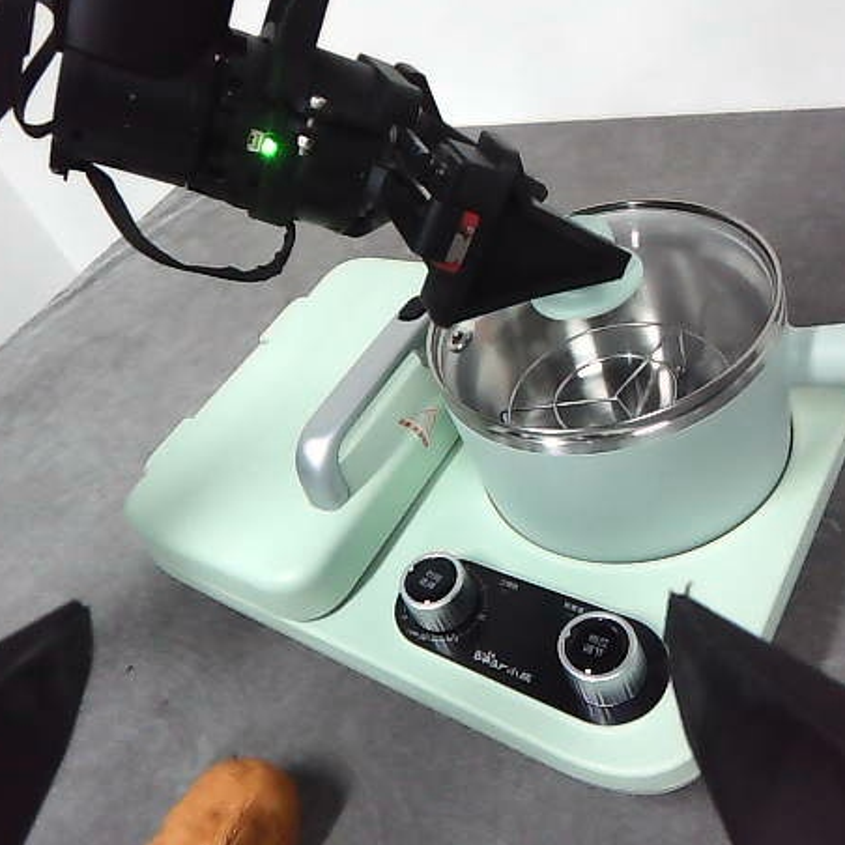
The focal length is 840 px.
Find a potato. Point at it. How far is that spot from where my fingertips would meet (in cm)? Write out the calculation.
Where the fingertips would meet: at (384, 625), depth ≈ 12.3 cm
Potato: at (223, 821), depth ≈ 38.4 cm
Ahead = object depth - fingertip depth = 38.4 - 12.3 = 26.1 cm
Right of the fingertips ≈ -7.1 cm
Down from the fingertips ≈ 15.1 cm
Total distance = √(ahead² + right² + down²) = √(26.1² + (-7.1)² + 15.1²) = 31.0 cm
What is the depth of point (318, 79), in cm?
29.0
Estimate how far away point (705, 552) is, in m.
0.379
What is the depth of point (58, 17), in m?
0.273
